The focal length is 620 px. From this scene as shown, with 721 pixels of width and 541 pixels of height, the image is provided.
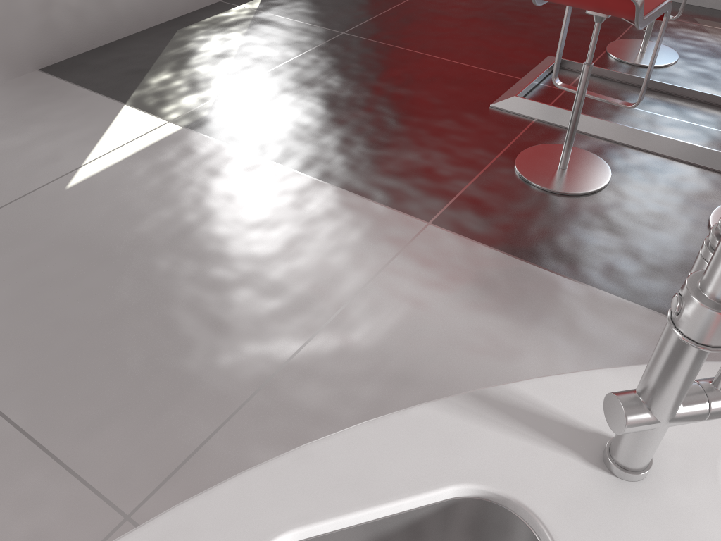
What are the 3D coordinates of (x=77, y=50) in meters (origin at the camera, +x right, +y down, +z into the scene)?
(-1.71, -1.33, 3.77)

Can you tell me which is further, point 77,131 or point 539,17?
point 539,17

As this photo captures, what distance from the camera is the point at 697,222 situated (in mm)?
2502

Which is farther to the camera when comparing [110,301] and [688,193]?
[688,193]

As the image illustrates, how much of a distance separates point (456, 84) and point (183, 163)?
5.20ft

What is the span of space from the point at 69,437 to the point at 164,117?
75.1 inches

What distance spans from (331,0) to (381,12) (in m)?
0.44

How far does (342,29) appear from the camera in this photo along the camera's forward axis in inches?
162

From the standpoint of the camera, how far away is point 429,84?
348cm

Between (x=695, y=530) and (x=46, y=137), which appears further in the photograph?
(x=46, y=137)

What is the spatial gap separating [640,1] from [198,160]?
6.17 ft

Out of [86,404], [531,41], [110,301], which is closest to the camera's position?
[86,404]

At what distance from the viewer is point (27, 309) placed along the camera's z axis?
6.94 ft

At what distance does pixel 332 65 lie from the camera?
3.67 meters

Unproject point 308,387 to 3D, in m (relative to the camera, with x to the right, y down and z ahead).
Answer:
(-0.16, 0.35, 1.87)

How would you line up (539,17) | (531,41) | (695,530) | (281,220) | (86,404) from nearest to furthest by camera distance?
(695,530) → (86,404) → (281,220) → (531,41) → (539,17)

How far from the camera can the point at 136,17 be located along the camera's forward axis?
4.02 metres

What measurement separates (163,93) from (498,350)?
239cm

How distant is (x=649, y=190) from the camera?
267cm

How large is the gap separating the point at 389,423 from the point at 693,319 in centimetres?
40

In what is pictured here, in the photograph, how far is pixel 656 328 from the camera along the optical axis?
205 cm

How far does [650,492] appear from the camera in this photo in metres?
0.66

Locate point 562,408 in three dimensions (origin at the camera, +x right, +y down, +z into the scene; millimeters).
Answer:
(239, 163, 737)
